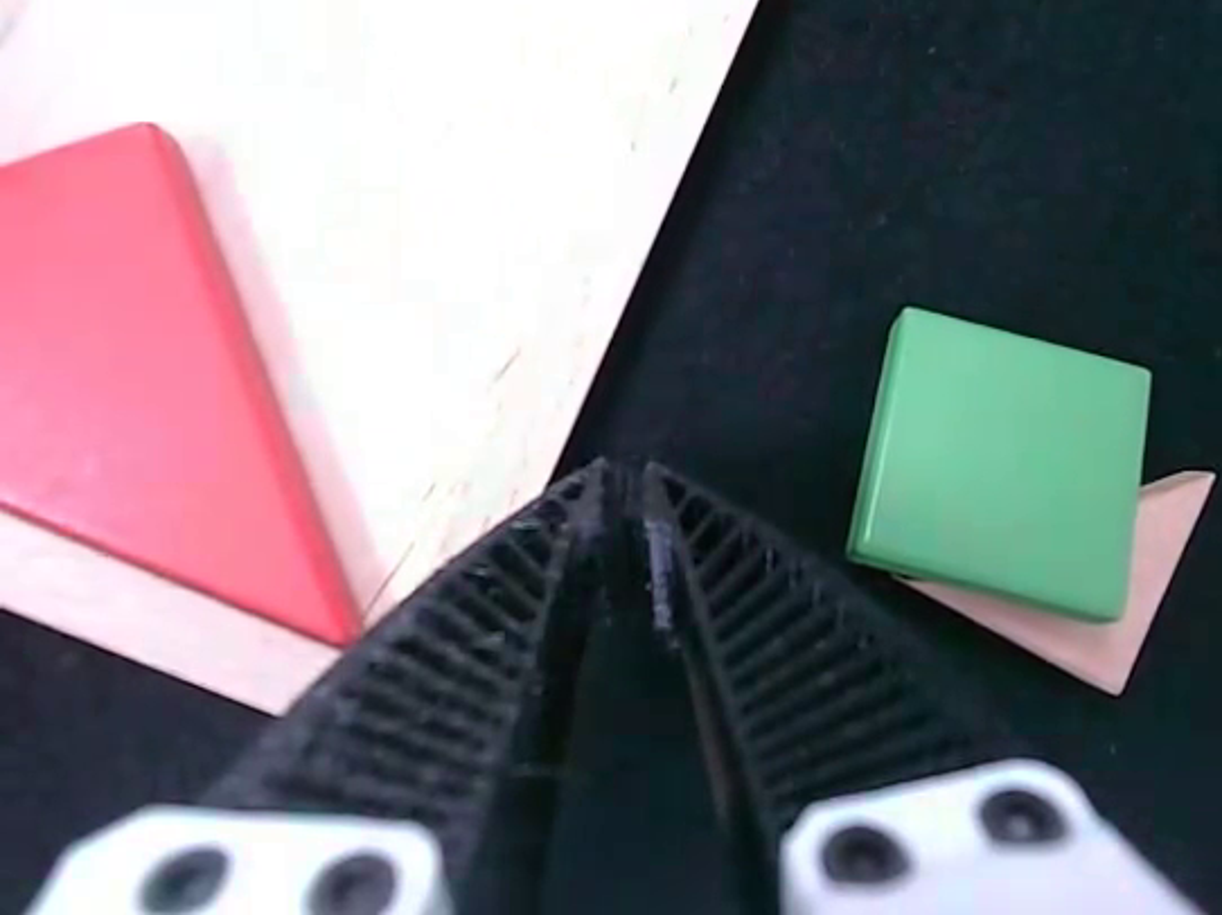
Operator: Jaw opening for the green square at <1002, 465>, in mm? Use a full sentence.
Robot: To fit around the green square at <1002, 465>, the fingers should spread 36 millimeters.
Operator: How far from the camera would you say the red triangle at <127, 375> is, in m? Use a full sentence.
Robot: The red triangle at <127, 375> lies at roughly 0.127 meters from the camera.
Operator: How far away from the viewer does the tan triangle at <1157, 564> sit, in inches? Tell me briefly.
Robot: The depth of the tan triangle at <1157, 564> is 5.6 inches.
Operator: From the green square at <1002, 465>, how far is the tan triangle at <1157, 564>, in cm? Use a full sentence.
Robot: Measured point to point, the green square at <1002, 465> and the tan triangle at <1157, 564> are 3.0 centimeters apart.
